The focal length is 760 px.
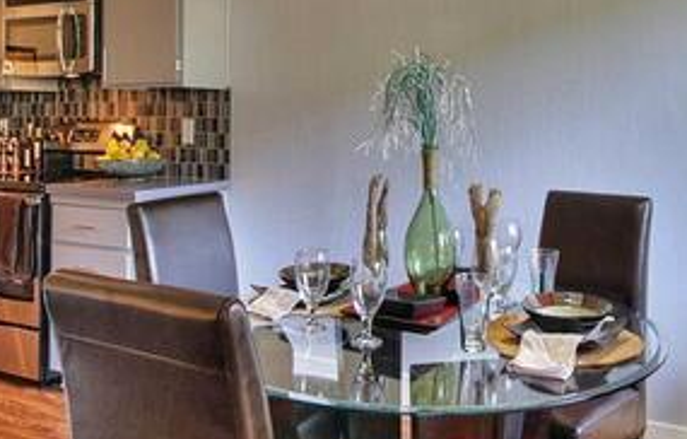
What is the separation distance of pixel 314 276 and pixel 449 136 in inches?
58.1

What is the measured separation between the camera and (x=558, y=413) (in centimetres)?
194

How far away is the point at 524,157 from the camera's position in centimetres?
300

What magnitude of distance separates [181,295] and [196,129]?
3.00 metres

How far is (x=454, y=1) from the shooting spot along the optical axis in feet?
10.1

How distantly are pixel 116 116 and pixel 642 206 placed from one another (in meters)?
3.03

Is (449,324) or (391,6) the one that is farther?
(391,6)

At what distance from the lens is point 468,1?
10.0 ft

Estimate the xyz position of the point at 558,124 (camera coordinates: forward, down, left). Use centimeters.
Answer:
(291, -38, -85)

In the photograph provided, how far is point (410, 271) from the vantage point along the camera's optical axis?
2.02 metres

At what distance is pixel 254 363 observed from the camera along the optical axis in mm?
1089

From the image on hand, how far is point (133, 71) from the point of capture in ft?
12.3

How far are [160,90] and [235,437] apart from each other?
330cm

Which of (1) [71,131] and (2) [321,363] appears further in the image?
(1) [71,131]

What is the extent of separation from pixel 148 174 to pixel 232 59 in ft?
2.42

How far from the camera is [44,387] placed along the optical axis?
12.5 ft

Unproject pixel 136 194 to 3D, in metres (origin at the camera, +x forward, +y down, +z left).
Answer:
(3.52, -0.13, 0.91)

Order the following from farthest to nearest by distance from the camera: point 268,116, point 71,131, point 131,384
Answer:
point 71,131
point 268,116
point 131,384

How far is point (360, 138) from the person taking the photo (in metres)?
3.41

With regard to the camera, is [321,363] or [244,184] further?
[244,184]

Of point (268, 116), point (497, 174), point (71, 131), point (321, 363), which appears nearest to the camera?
point (321, 363)

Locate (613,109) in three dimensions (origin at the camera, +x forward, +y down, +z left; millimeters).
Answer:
(2778, -419, -1032)

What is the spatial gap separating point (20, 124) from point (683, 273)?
3.84 meters
